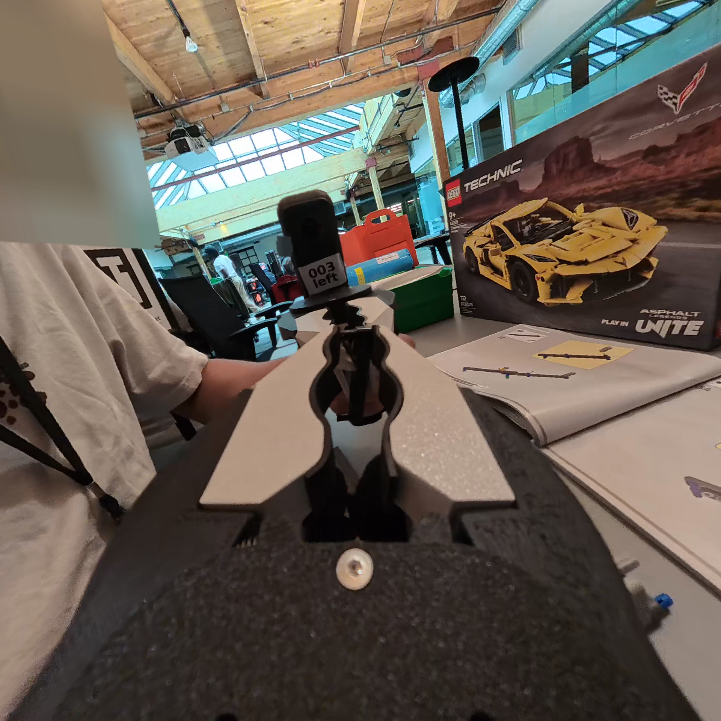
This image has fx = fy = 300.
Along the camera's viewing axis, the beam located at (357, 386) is 15.4 centimetres out.
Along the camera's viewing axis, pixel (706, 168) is 26.6 centimetres out.
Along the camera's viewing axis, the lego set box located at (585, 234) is 37.2 centimetres out.
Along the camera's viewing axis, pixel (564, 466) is 23.1 centimetres out.
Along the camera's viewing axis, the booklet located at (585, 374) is 31.7 centimetres out.
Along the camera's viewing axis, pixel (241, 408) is 8.8 centimetres out.
